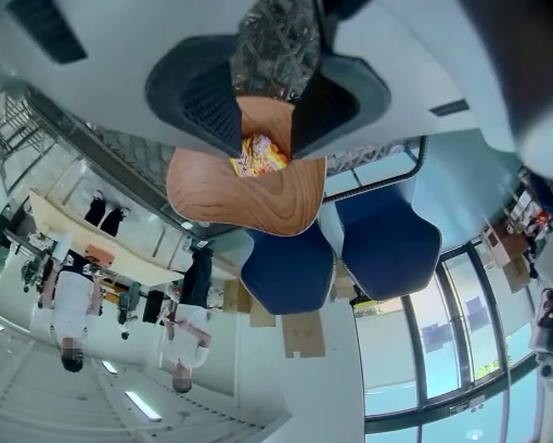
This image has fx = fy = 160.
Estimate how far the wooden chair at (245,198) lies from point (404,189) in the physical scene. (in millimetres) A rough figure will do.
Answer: 740
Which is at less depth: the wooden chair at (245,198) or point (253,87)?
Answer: point (253,87)
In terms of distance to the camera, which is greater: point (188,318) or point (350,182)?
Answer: point (188,318)
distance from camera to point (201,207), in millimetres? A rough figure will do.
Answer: 284
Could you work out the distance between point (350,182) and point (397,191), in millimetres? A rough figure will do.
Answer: 507
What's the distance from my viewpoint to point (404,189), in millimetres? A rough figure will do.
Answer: 654
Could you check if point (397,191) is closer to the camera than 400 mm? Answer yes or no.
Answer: no
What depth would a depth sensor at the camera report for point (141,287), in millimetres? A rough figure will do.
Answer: 3674
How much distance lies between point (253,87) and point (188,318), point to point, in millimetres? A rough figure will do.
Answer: 1750
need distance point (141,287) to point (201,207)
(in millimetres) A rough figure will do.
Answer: 5463
